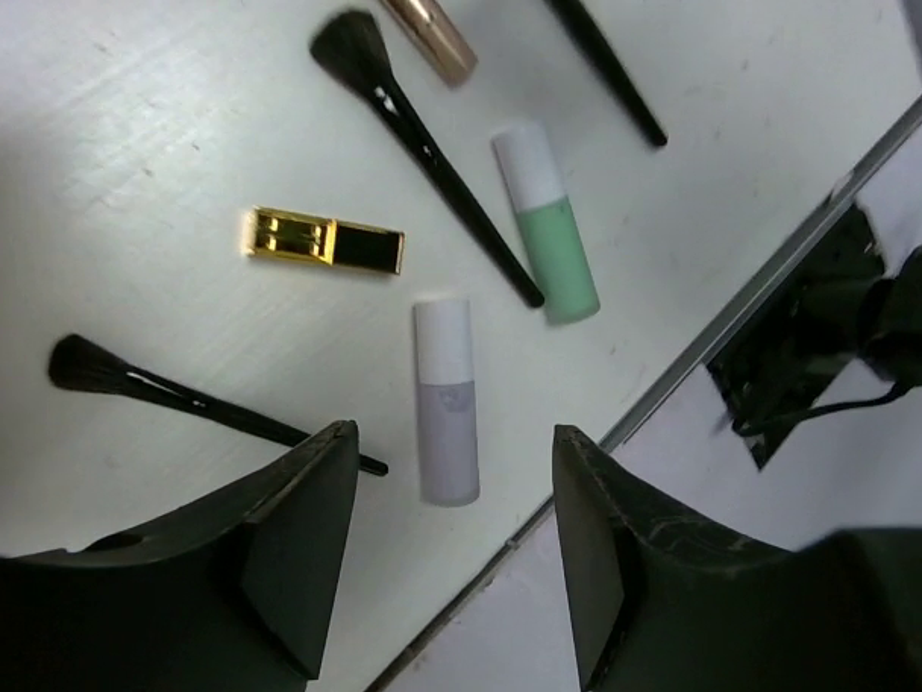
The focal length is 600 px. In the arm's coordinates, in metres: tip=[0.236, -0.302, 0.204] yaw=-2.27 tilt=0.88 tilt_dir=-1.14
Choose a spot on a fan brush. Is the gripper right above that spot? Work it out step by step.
Fan brush: at (79, 368)
Going straight down, the gripper lands at: (303, 365)
Error right in the image ≈ -0.101 m
Error up in the image ≈ 0.005 m
Image right, in the arm's axes = (cos(yaw), sin(yaw)) = (cos(-2.27), sin(-2.27)) = (-0.644, -0.765)
Image up, in the arm's axes = (-sin(yaw), cos(yaw)) = (0.765, -0.644)
Move = error right × image right + error up × image up = -0.101 × (-0.644, -0.765) + 0.005 × (0.765, -0.644) = (0.069, 0.074) m
Target = tip + move = (0.236, -0.302) + (0.069, 0.074) = (0.305, -0.228) m
Length of the move = √(0.069² + 0.074²) = 0.101 m
Lined up (within 0.02 m)? 0.101 ≥ 0.02, so no
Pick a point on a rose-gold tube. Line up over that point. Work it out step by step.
Rose-gold tube: at (443, 49)
Going straight down, the gripper lands at: (303, 365)
Error right in the image ≈ 0.076 m
Error up in the image ≈ 0.168 m
Image right, in the arm's axes = (cos(yaw), sin(yaw)) = (cos(-2.27), sin(-2.27)) = (-0.644, -0.765)
Image up, in the arm's axes = (-sin(yaw), cos(yaw)) = (0.765, -0.644)
Move = error right × image right + error up × image up = 0.076 × (-0.644, -0.765) + 0.168 × (0.765, -0.644) = (0.080, -0.166) m
Target = tip + move = (0.236, -0.302) + (0.080, -0.166) = (0.316, -0.468) m
Length of the move = √(0.080² + (-0.166)²) = 0.184 m
Lined up before moving (within 0.02 m)? 0.184 ≥ 0.02, so no
